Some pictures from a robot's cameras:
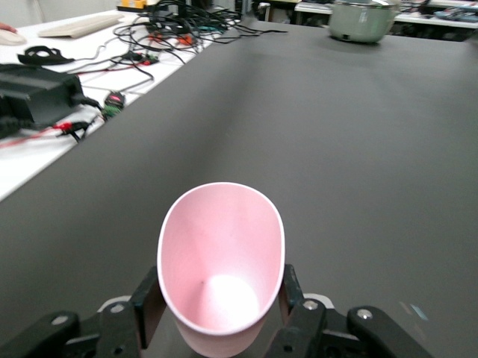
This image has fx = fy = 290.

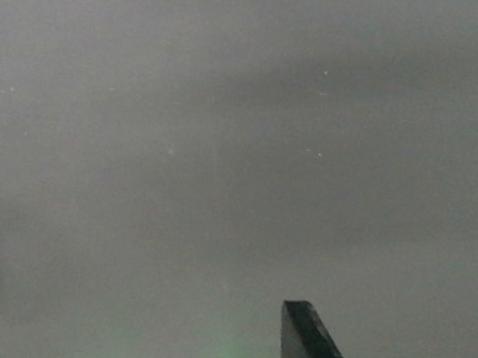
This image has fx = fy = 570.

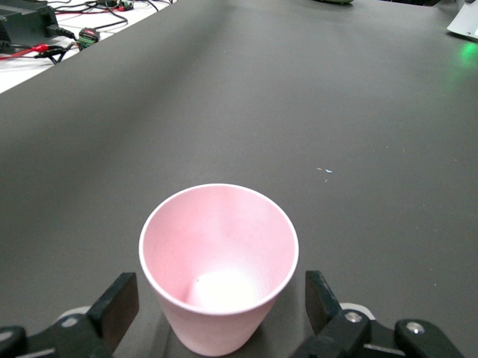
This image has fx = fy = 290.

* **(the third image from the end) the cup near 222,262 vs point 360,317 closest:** point 360,317
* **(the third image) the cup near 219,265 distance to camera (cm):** 20.2
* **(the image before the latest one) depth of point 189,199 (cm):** 58.9
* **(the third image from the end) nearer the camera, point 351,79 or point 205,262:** point 205,262
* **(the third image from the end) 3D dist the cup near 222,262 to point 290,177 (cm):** 23.1
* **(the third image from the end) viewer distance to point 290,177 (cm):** 39.5
